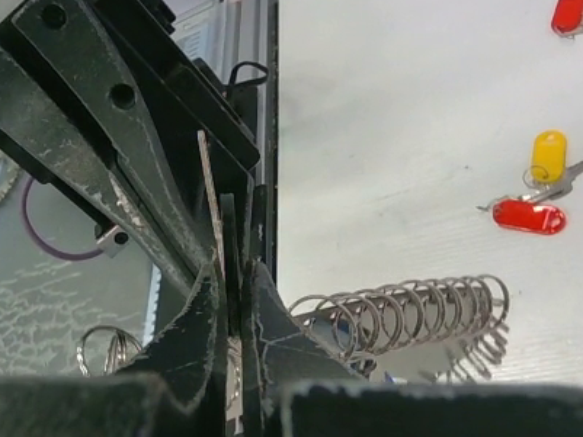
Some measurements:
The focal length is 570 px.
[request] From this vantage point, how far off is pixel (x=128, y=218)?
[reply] 170 mm
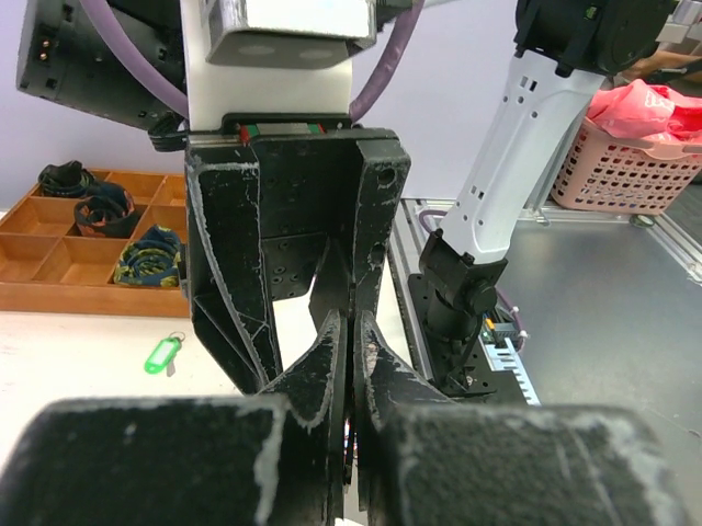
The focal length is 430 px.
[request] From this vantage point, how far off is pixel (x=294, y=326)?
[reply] 545 mm
